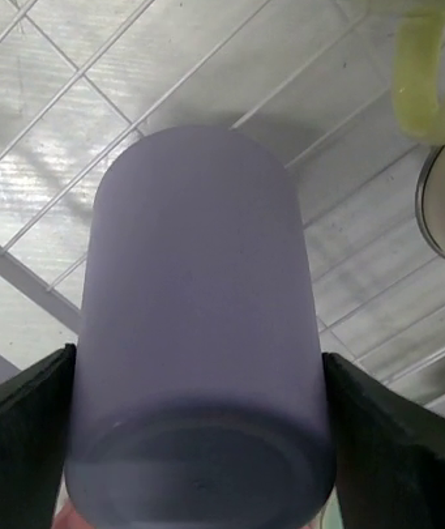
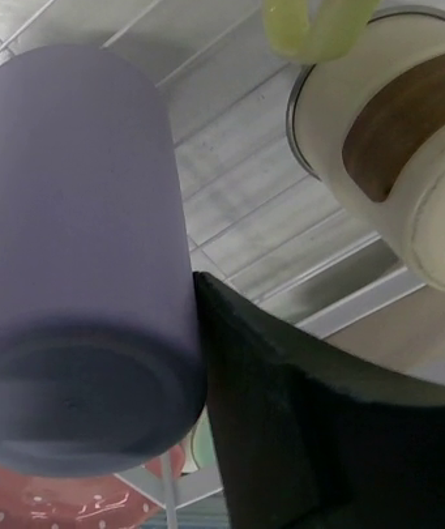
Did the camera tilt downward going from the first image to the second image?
yes
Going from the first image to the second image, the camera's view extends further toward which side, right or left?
right
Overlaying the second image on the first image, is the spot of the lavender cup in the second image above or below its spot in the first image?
above
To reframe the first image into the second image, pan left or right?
right
